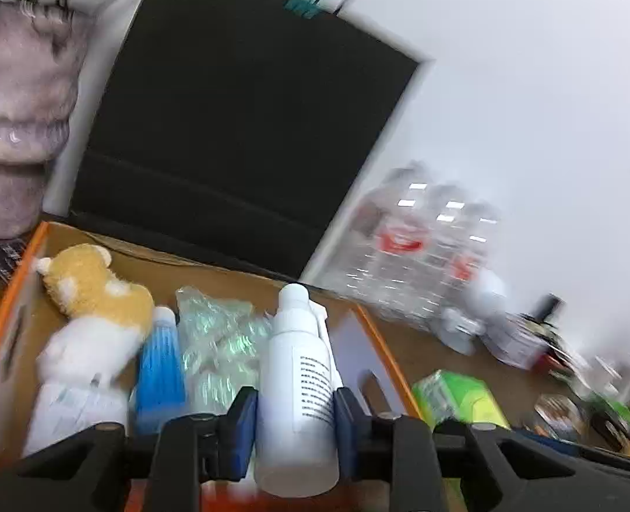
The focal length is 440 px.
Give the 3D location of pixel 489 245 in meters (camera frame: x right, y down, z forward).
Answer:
(0.258, -0.018, 0.610)

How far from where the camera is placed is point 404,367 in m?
0.543

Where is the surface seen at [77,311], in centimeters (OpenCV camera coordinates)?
(-18.1, 4.0, 29.6)

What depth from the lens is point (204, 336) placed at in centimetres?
35.3

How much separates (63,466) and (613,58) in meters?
0.784

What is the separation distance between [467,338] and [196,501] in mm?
676

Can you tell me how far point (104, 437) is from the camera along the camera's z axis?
8.4 centimetres

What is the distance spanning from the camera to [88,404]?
0.231m

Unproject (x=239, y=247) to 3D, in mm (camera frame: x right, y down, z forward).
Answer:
(-76, -9, 433)

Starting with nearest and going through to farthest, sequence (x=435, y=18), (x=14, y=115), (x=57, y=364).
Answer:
1. (x=57, y=364)
2. (x=14, y=115)
3. (x=435, y=18)

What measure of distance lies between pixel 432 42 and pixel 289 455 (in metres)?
0.500

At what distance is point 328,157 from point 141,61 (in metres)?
0.191

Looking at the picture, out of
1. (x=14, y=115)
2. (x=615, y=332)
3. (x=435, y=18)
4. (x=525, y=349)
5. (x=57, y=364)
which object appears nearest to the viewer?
(x=57, y=364)

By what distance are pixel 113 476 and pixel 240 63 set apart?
0.338m

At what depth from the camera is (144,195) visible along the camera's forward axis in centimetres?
38.2

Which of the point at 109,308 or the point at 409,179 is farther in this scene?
the point at 409,179

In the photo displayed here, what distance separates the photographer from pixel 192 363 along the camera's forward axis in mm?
326

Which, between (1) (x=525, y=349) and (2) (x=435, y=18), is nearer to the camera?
(2) (x=435, y=18)

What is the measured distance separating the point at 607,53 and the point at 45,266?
77.9 cm

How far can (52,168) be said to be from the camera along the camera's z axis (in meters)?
0.412

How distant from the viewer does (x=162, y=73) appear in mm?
329

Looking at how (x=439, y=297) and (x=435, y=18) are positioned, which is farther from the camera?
(x=439, y=297)

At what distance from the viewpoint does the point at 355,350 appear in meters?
0.442
